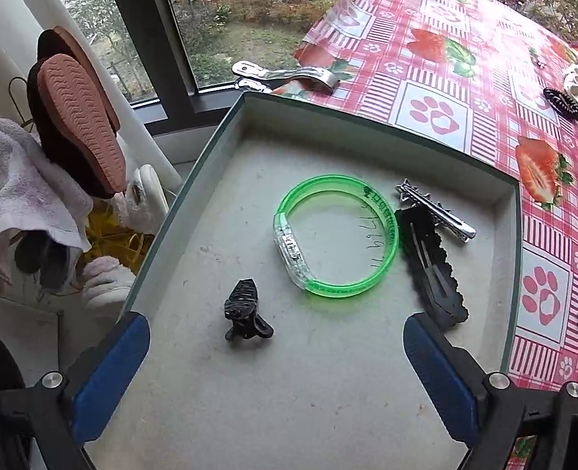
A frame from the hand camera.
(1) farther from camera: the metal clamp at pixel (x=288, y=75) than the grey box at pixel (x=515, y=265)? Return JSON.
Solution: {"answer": true}
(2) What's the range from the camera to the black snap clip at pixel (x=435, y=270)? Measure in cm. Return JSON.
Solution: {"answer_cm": 17.8}
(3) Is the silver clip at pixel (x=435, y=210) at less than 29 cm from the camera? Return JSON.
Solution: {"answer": true}
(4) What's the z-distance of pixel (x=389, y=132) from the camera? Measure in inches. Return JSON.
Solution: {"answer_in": 7.5}
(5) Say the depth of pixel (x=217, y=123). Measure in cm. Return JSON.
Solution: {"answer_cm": 76.5}
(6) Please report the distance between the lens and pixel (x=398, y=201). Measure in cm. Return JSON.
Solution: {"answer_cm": 20.0}
